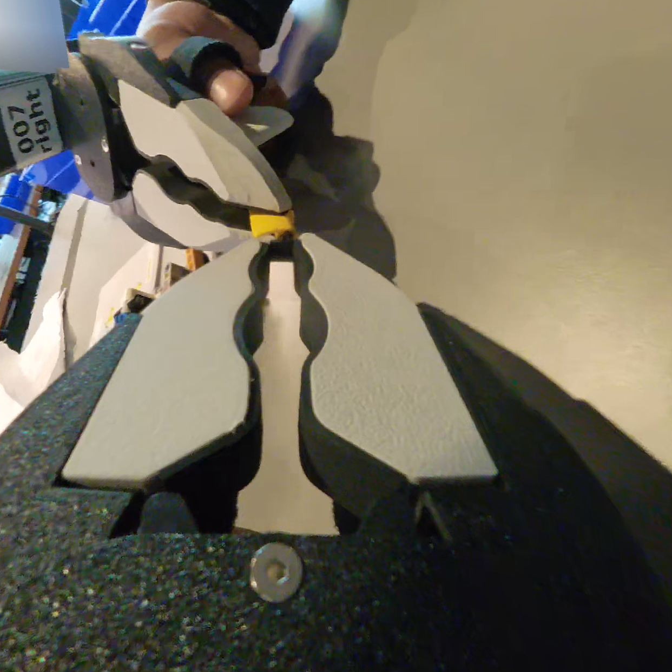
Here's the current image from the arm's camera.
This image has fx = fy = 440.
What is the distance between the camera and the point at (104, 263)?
46.4 cm
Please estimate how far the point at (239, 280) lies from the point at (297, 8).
31.0 cm
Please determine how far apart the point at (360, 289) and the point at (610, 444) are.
7.3 cm
